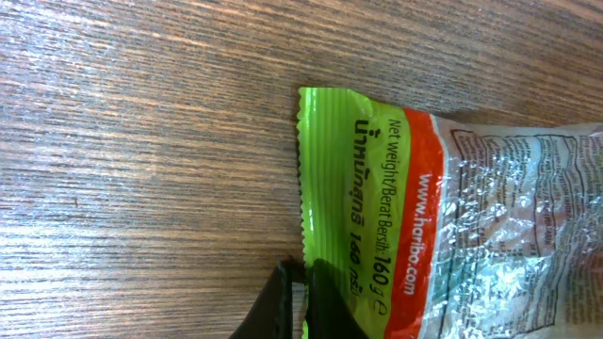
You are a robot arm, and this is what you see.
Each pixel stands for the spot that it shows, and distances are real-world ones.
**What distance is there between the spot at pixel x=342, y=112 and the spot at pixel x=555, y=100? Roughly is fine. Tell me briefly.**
Just about 8 cm.

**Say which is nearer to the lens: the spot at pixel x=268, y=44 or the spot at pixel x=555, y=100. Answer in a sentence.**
The spot at pixel x=268, y=44 is closest.

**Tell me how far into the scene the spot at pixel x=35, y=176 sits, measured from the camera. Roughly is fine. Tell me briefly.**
Looks like 7 cm.

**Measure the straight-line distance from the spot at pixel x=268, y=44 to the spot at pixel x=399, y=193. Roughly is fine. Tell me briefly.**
5 cm or so.

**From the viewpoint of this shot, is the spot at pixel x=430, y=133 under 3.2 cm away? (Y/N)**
N.

